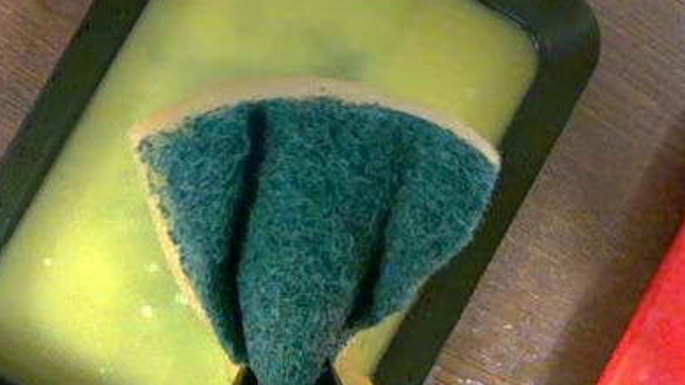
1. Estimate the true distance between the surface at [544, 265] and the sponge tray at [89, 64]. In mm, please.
231 mm
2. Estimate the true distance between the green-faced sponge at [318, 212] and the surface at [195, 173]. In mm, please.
19 mm
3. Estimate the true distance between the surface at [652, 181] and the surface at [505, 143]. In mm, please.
82 mm
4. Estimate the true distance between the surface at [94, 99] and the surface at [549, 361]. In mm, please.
250 mm
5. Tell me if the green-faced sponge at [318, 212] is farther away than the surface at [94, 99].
no
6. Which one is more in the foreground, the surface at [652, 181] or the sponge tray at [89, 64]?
the sponge tray at [89, 64]
